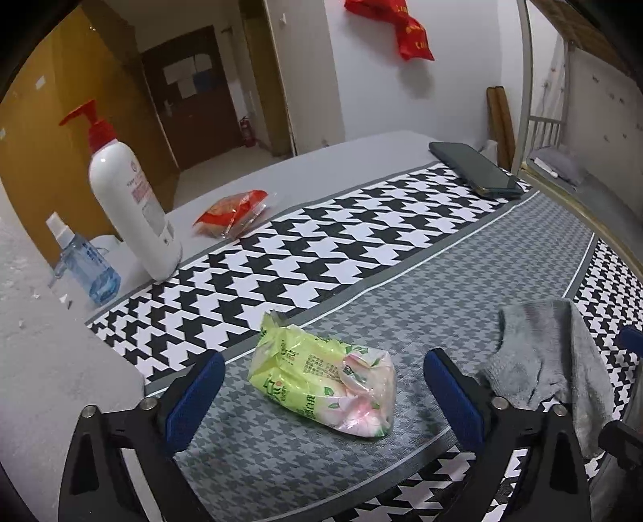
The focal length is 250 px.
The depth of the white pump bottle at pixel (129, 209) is 0.16 m.
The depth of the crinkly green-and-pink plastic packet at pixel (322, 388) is 0.10 m.
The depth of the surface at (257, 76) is 1.77 m.
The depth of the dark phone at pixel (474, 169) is 0.26 m.
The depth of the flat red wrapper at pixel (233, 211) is 0.23 m.
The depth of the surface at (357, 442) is 0.11 m.
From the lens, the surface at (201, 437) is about 0.12 m away.
